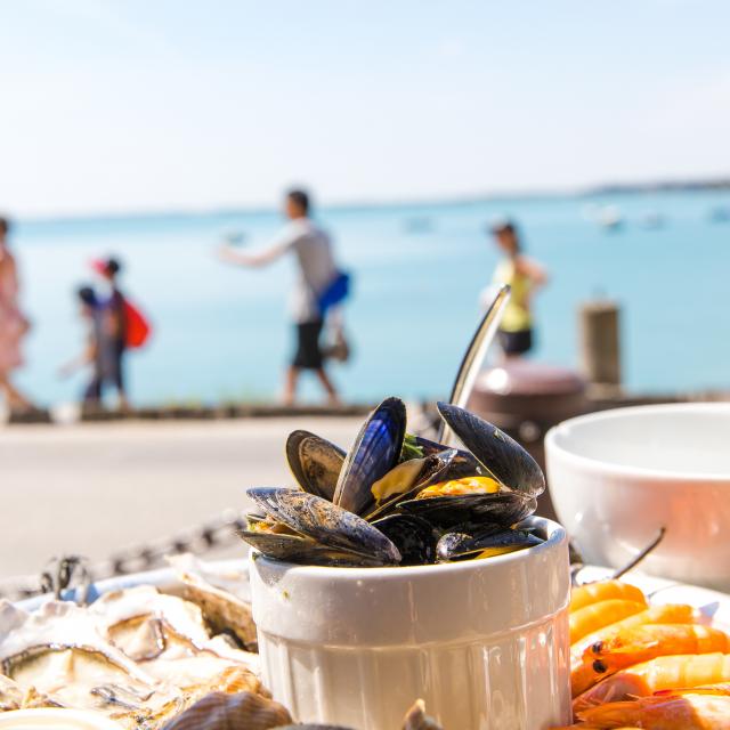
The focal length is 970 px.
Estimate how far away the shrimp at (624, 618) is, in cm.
35.9
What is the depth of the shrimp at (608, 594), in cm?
37.6
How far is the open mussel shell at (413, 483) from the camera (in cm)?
29.6
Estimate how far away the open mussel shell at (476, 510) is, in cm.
28.4
